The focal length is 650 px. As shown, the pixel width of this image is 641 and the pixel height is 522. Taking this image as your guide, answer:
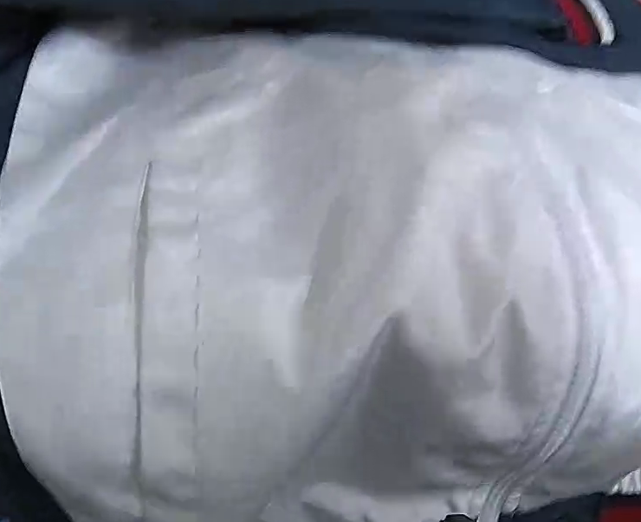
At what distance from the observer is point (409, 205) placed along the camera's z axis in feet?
0.670

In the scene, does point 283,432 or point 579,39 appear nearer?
point 283,432

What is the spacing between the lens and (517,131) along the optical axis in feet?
0.845

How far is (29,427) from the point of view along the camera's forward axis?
162 millimetres

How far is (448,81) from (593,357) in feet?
0.452

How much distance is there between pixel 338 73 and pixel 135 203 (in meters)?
0.118

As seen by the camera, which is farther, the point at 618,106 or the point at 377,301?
the point at 618,106

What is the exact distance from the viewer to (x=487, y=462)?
0.225 metres

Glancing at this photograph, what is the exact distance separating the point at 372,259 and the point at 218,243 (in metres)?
0.045

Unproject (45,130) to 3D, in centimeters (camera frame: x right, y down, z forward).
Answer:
(-10.0, -5.2, 22.3)

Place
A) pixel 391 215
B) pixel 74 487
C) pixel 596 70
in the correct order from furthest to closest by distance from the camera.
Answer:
pixel 596 70 → pixel 391 215 → pixel 74 487

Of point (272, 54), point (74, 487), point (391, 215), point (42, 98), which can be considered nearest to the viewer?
point (74, 487)

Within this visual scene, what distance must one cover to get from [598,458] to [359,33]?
0.231 m

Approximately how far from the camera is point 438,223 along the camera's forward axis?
7.98 inches

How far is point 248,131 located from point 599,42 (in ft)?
0.863

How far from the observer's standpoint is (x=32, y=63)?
0.251 metres

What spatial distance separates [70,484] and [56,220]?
0.081m

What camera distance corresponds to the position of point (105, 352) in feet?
0.552

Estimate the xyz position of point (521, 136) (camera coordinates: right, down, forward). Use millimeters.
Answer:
(83, -53, 255)

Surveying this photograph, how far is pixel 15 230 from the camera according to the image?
0.184 m

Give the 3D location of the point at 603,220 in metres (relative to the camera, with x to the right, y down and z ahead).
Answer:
(0.108, -0.018, 0.231)

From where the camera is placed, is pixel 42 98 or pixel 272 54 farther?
pixel 272 54

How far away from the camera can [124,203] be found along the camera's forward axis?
19.6 cm
